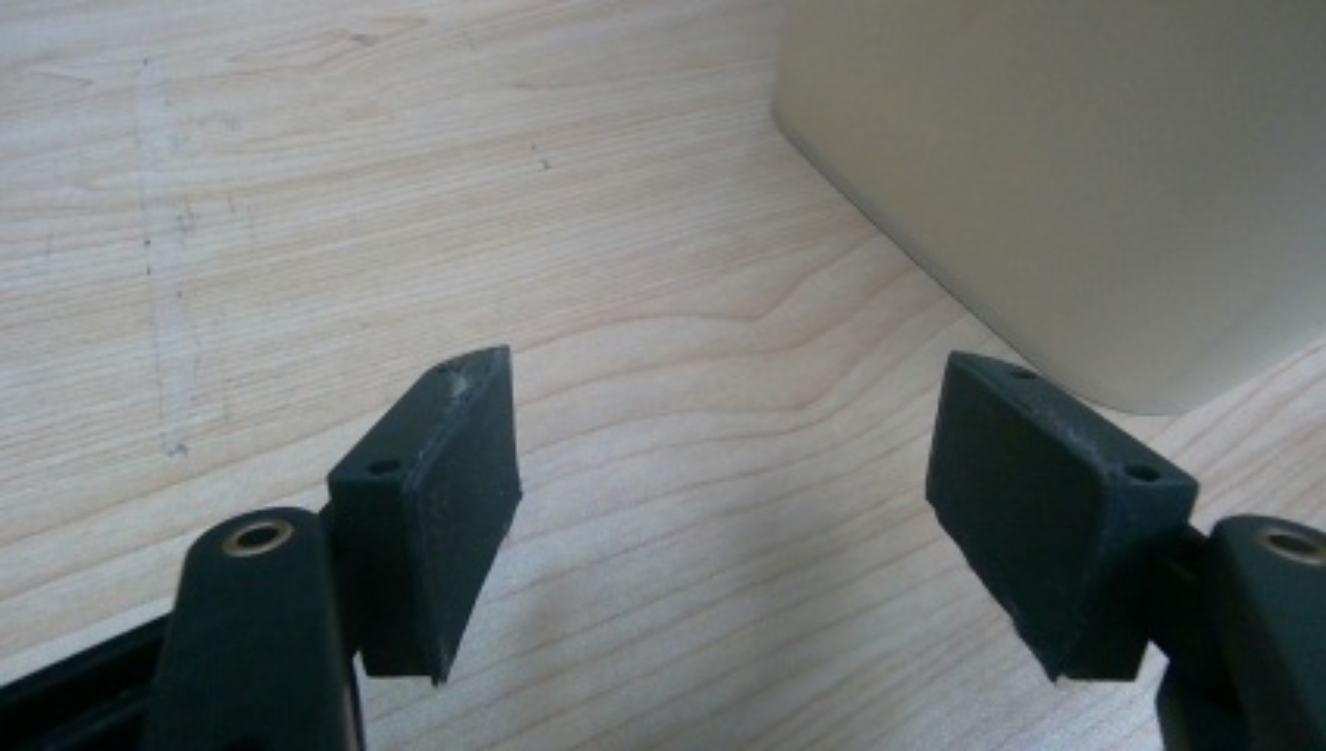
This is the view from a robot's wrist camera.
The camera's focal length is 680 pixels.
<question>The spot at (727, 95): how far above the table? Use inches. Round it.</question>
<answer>0</answer>
